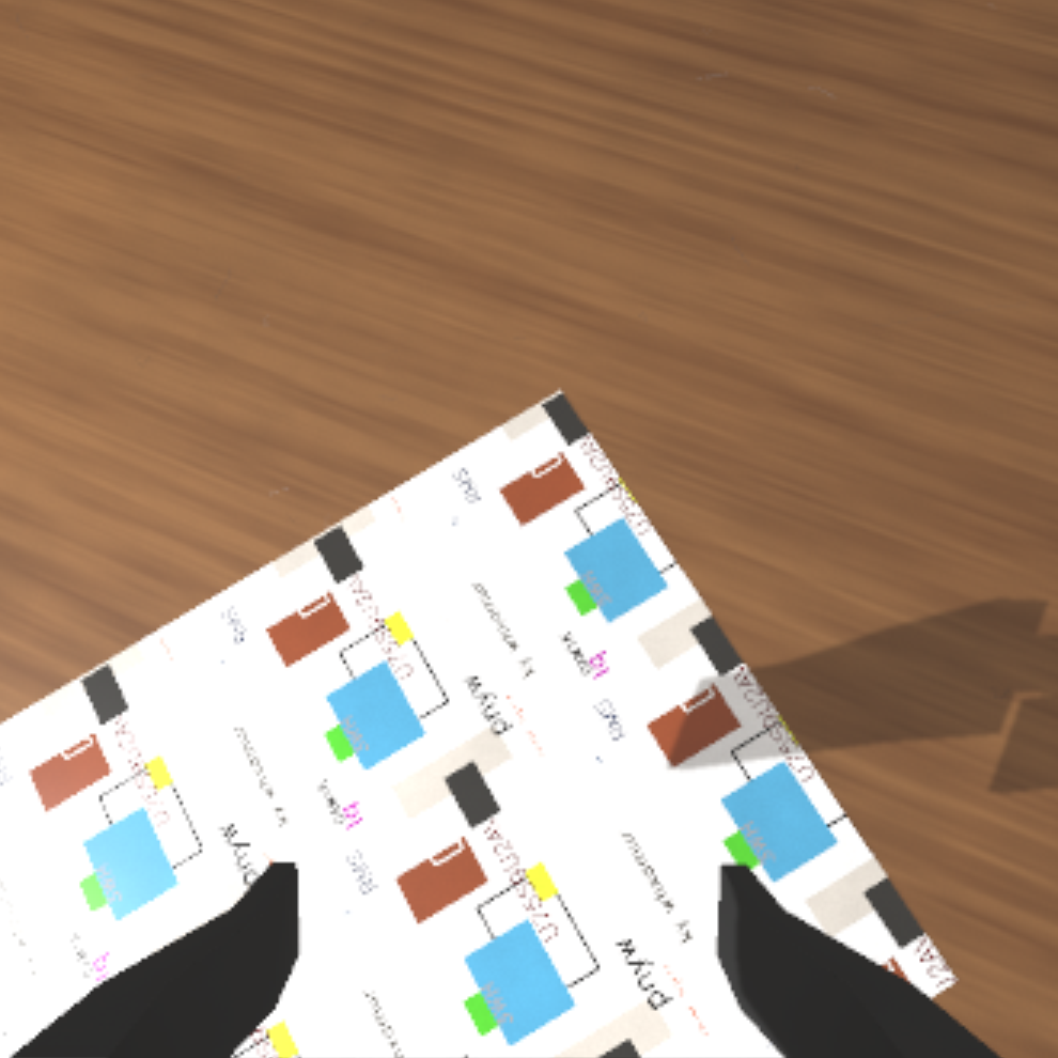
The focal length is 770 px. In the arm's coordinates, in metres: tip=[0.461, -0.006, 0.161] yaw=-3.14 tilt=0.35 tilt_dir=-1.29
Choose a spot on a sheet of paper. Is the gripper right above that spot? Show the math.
Sheet of paper: at (424, 796)
Going straight down, the gripper lands at: (530, 862)
Error right in the picture ≈ -0.033 m
Error up in the picture ≈ 0.019 m
Picture right, in the arm's axes = (cos(yaw), sin(yaw)) = (cos(-3.14), sin(-3.14)) = (-1.000, -0.002)
Picture up, in the arm's axes = (-sin(yaw), cos(yaw)) = (0.002, -1.000)
Move = error right · picture right + error up · picture up = -0.033 · (-1.000, -0.002) + 0.019 · (0.002, -1.000) = (0.033, -0.019) m
Target = tip + move = (0.461, -0.006) + (0.033, -0.019) = (0.494, -0.025) m
Distance to move = √(0.033² + (-0.019)²) = 0.038 m
Lined up (within 0.02 m)? 0.038 ≥ 0.02, so no
